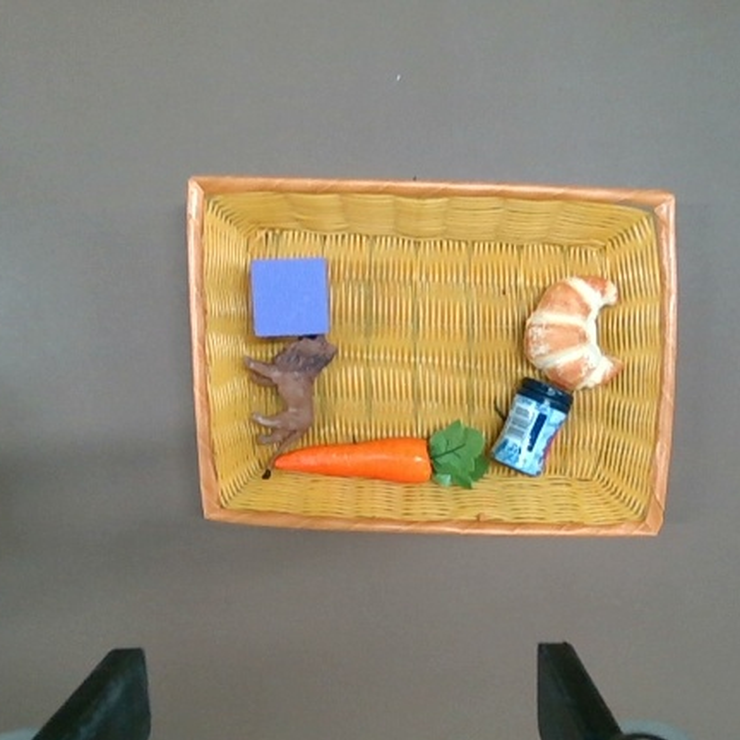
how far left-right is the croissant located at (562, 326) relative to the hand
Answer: Right by 6.3 in
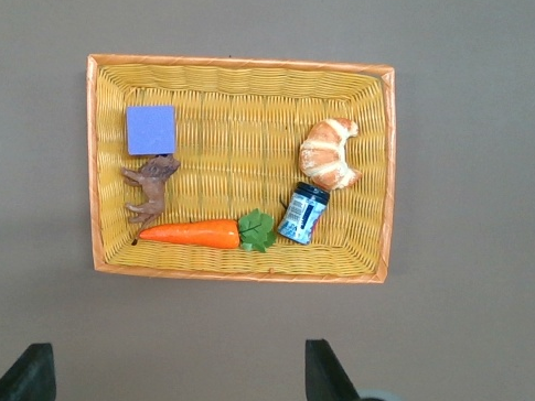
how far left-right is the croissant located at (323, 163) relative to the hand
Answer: Right by 6.5 in
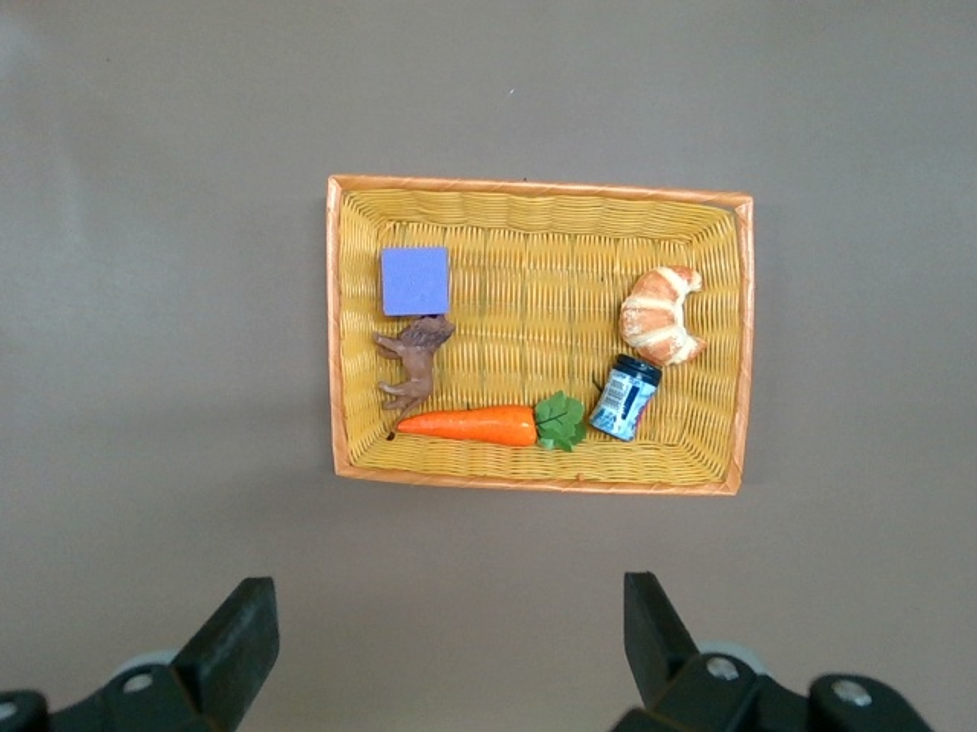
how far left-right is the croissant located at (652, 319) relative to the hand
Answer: Right by 6.6 in
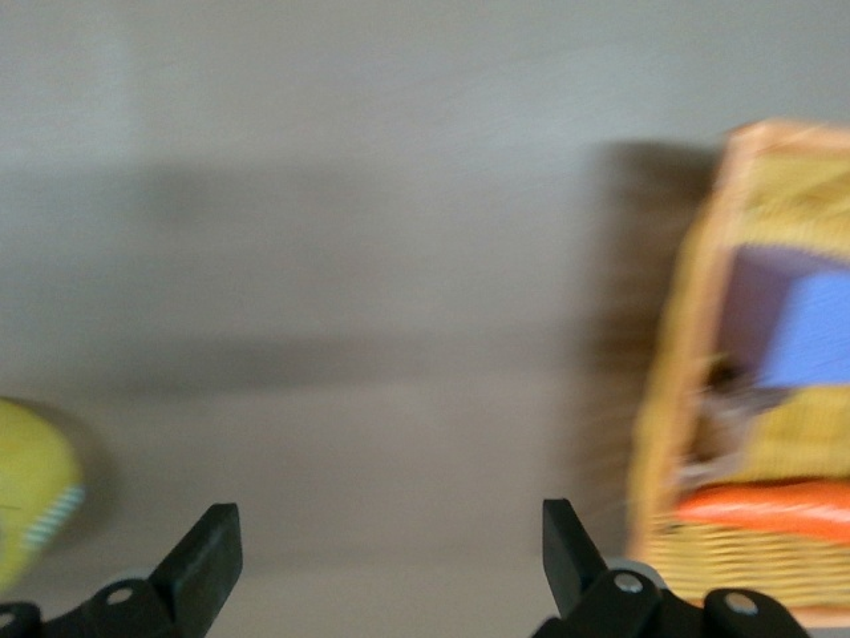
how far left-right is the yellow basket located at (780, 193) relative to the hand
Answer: Right by 7.9 in
